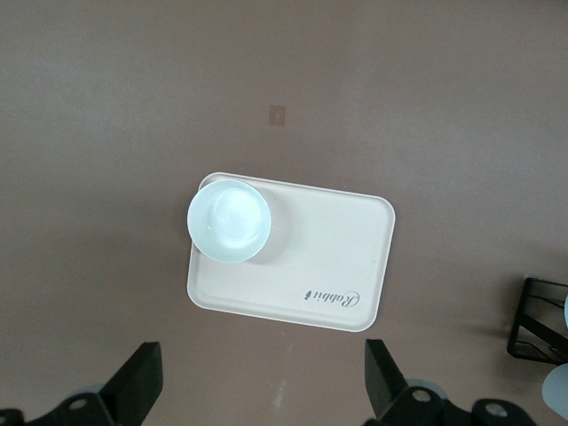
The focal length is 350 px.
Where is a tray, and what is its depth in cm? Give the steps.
Position in the image: (316, 274)
Endpoints: (279, 319), (300, 185)
Apparent size = sqrt((300 - 279)**2 + (319 - 185)**2) = 136 px
Actual size ~ 21.9 cm
Depth = focal length * actual size / apparent size = 350 * 21.9 / 136 = 56.4 cm
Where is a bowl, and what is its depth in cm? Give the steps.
Position in the image: (229, 212)
Endpoints: (187, 220), (270, 220)
Apparent size = 270 - 187 = 83 px
Actual size ~ 11.8 cm
Depth = focal length * actual size / apparent size = 350 * 11.8 / 83 = 49.8 cm
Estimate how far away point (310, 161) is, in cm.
52.7
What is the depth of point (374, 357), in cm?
13.2
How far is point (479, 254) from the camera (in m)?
0.536
